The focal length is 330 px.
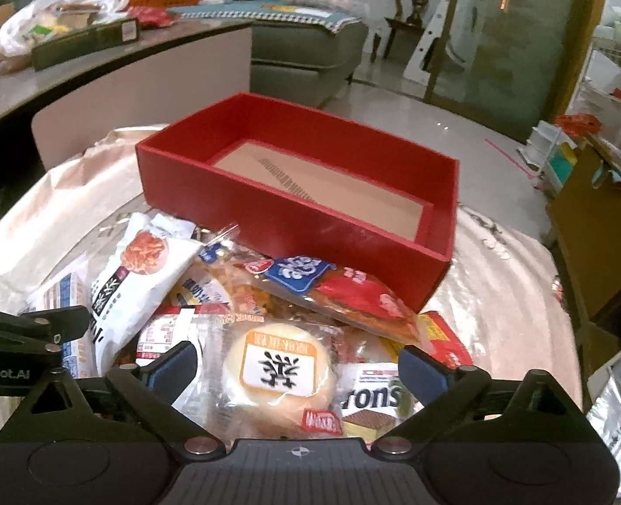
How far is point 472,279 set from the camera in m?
0.302

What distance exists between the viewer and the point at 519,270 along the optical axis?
1.064 feet

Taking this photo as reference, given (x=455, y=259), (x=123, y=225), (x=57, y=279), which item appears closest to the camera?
(x=57, y=279)

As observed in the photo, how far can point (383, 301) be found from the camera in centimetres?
20.0

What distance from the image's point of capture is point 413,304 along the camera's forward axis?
9.72 inches

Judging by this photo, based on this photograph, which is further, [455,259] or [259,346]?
[455,259]

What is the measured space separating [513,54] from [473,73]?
11.17 inches

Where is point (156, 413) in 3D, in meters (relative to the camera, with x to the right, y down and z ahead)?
(-0.035, 0.036, 0.062)

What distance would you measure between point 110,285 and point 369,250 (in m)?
0.183

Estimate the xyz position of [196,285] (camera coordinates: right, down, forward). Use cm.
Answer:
(-7.8, 2.2, 21.4)

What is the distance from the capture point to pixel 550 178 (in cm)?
97.2

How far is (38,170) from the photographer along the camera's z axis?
294 millimetres

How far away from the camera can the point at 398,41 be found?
235.2 centimetres

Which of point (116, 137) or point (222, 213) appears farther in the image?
point (116, 137)

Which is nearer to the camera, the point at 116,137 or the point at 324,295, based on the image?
the point at 324,295

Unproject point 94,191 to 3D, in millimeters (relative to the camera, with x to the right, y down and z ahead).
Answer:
(-247, -74, 314)

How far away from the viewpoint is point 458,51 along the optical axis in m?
1.467

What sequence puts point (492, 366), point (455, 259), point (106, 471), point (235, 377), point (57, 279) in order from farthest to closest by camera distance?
point (455, 259) > point (492, 366) > point (57, 279) > point (235, 377) > point (106, 471)

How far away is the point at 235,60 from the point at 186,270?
2.108ft

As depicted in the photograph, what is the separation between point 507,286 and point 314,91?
2.547 feet

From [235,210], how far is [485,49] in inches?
73.32

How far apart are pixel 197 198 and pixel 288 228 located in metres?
0.088

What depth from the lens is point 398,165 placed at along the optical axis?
0.369m
